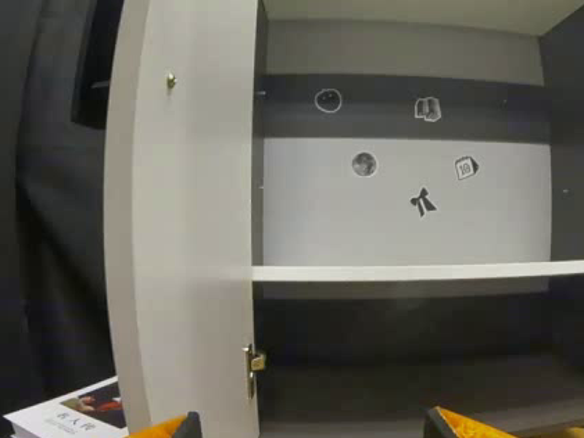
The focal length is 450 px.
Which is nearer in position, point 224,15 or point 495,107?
point 224,15

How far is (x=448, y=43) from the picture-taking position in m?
0.646

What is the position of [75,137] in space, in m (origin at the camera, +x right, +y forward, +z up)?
(-0.440, 0.809, 0.186)

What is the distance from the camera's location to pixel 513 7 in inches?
21.77

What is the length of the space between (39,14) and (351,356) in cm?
105.3

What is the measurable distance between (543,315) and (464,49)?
0.522 meters

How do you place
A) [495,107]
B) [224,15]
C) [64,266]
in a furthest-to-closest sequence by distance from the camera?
[64,266] > [495,107] > [224,15]

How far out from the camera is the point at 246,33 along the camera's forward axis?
1.290 feet

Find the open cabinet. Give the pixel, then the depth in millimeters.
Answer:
(414, 272), 383 millimeters

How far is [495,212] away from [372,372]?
0.343m

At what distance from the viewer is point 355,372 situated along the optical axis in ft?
1.920

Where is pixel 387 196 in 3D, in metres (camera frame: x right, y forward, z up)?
(0.146, 0.664, 0.040)

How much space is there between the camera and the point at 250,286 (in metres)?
0.422

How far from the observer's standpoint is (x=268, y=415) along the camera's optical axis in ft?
1.494

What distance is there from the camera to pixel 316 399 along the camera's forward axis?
1.625 ft

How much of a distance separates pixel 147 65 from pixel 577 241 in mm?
624

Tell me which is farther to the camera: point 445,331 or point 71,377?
point 71,377

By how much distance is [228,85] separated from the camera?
0.334 metres
